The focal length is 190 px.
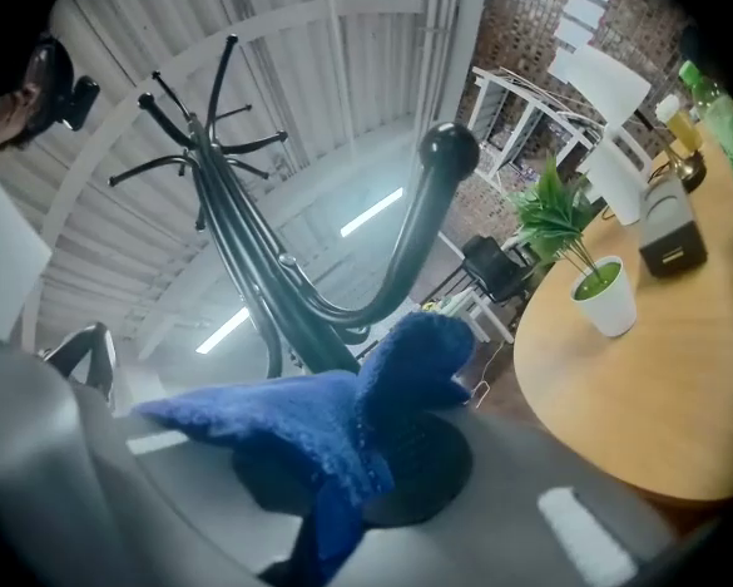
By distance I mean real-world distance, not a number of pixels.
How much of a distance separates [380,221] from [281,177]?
240.2cm

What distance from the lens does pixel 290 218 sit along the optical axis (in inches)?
97.98

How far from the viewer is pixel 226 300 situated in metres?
2.84

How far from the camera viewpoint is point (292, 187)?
1909 millimetres

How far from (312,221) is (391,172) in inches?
64.88

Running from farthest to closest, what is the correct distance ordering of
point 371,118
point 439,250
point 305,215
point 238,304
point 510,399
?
1. point 439,250
2. point 238,304
3. point 305,215
4. point 371,118
5. point 510,399

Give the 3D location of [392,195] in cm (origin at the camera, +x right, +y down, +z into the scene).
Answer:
(40.5, -148.2, 263.9)

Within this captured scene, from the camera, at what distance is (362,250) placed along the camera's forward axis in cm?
442.2

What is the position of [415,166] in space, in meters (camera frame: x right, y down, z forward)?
(0.827, -2.107, 2.732)

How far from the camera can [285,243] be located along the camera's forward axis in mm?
2849

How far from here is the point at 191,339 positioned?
8.977 ft

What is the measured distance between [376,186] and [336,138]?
1.31m

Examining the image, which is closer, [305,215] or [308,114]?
[308,114]

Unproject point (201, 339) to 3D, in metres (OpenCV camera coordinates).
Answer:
(-3.226, 0.925, 2.923)

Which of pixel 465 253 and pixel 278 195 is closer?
pixel 278 195

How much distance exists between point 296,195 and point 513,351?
2834mm

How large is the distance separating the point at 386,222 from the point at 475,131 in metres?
2.75

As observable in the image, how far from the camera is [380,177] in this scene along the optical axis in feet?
9.58

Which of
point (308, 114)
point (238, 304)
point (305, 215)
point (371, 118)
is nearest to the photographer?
point (308, 114)

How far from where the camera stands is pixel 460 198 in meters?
2.91

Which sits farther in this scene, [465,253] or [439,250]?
[439,250]

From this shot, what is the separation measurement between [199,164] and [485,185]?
327.5cm

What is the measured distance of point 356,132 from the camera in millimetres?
1961
